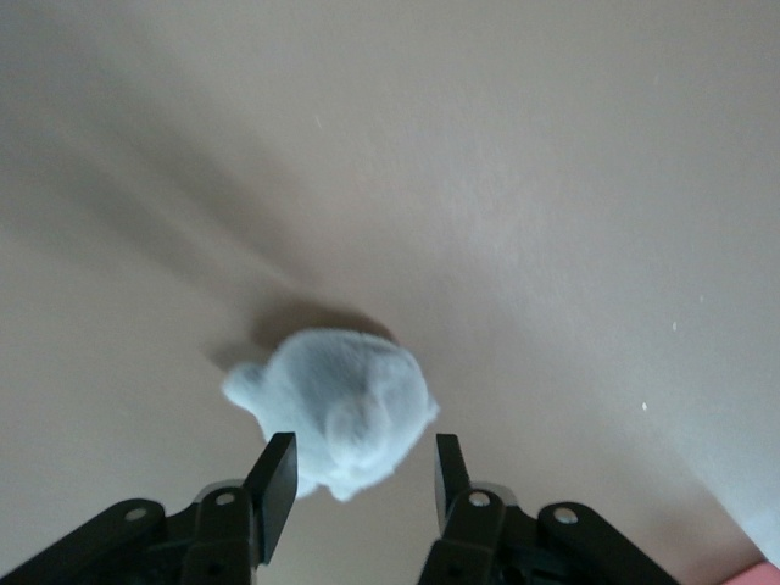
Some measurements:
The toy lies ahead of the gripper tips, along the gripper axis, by 2 inches.
